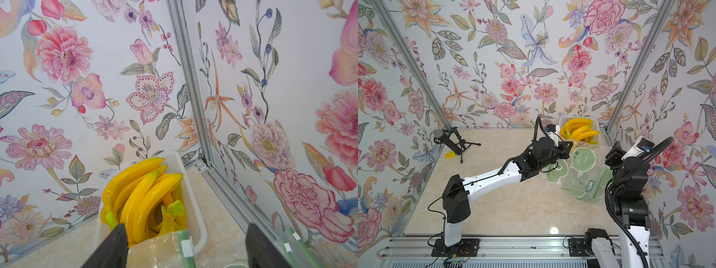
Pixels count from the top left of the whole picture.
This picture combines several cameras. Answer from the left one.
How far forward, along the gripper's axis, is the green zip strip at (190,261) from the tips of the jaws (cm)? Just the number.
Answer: 5.9
